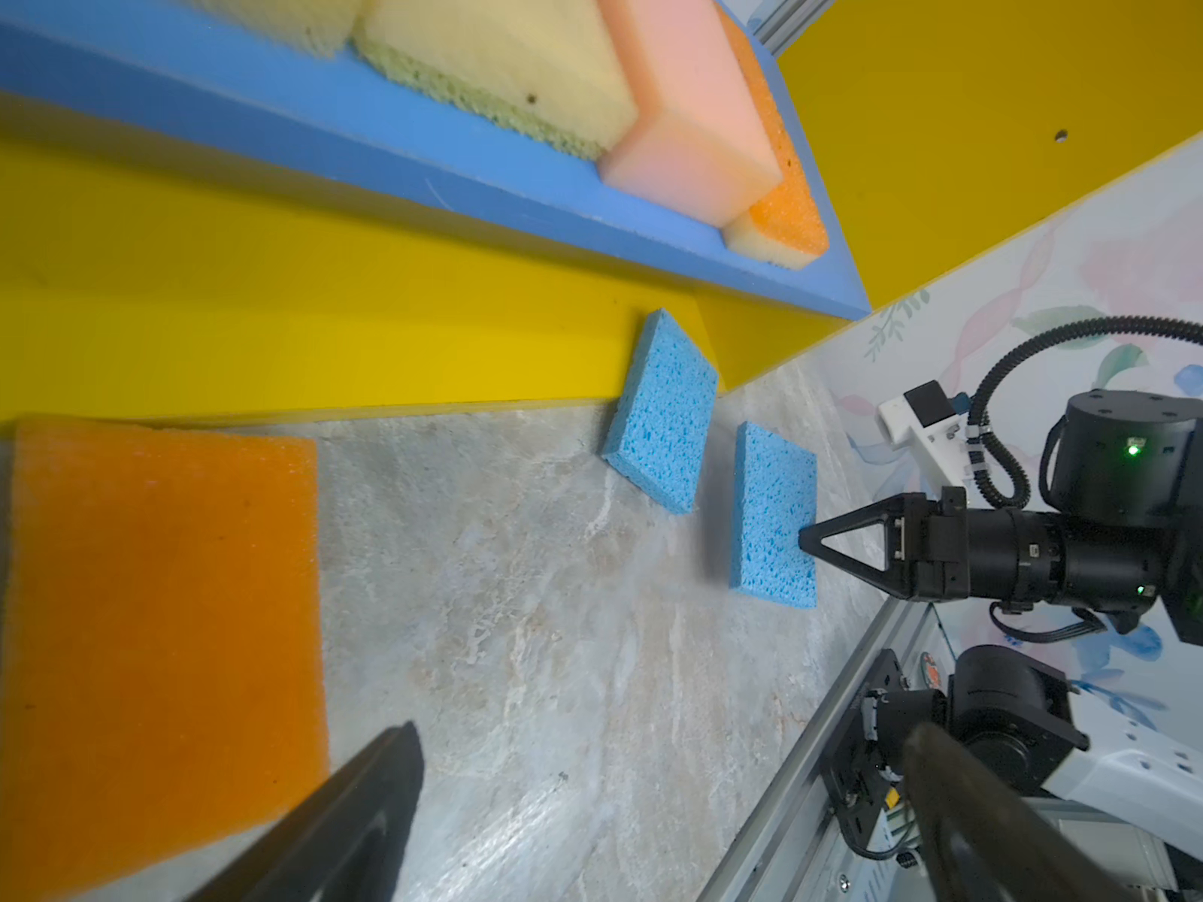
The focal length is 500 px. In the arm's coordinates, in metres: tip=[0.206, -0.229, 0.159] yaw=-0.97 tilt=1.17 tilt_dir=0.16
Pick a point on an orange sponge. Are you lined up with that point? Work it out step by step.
Orange sponge: at (159, 730)
Going straight down, the gripper lands at: (371, 766)
Offset right in the image ≈ -0.063 m
Offset up in the image ≈ 0.008 m
Image right, in the arm's axes = (cos(yaw), sin(yaw)) = (cos(-0.97), sin(-0.97)) = (0.565, -0.825)
Image up, in the arm's axes = (-sin(yaw), cos(yaw)) = (0.825, 0.565)
Move = offset right × image right + offset up × image up = -0.063 × (0.565, -0.825) + 0.008 × (0.825, 0.565) = (-0.029, 0.056) m
New position = tip + move = (0.206, -0.229) + (-0.029, 0.056) = (0.177, -0.173) m
Distance to move = √((-0.029)² + 0.056²) = 0.063 m
Lined up (within 0.02 m)? 0.063 ≥ 0.02, so no
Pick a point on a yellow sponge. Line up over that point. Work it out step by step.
Yellow sponge: at (520, 61)
Going straight down, the gripper lands at: (371, 766)
Offset right in the image ≈ -0.056 m, after correcting for the viewing angle (in raw pixels, the point is right of the landing spot)
Offset up in the image ≈ 0.133 m
Image right, in the arm's axes = (cos(yaw), sin(yaw)) = (cos(-0.97), sin(-0.97)) = (0.565, -0.825)
Image up, in the arm's axes = (-sin(yaw), cos(yaw)) = (0.825, 0.565)
Move = offset right × image right + offset up × image up = -0.056 × (0.565, -0.825) + 0.133 × (0.825, 0.565) = (0.078, 0.121) m
New position = tip + move = (0.206, -0.229) + (0.078, 0.121) = (0.284, -0.108) m
Distance to move = √(0.078² + 0.121²) = 0.144 m
Lined up already (within 0.02 m)? 0.144 ≥ 0.02, so no
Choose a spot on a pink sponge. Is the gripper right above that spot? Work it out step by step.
Pink sponge: at (696, 161)
Going straight down, the gripper lands at: (371, 766)
Offset right in the image ≈ 0.004 m
Offset up in the image ≈ 0.163 m
Image right, in the arm's axes = (cos(yaw), sin(yaw)) = (cos(-0.97), sin(-0.97)) = (0.565, -0.825)
Image up, in the arm's axes = (-sin(yaw), cos(yaw)) = (0.825, 0.565)
Move = offset right × image right + offset up × image up = 0.004 × (0.565, -0.825) + 0.163 × (0.825, 0.565) = (0.137, 0.089) m
New position = tip + move = (0.206, -0.229) + (0.137, 0.089) = (0.343, -0.140) m
Distance to move = √(0.137² + 0.089²) = 0.163 m
Lined up (within 0.02 m)? 0.163 ≥ 0.02, so no
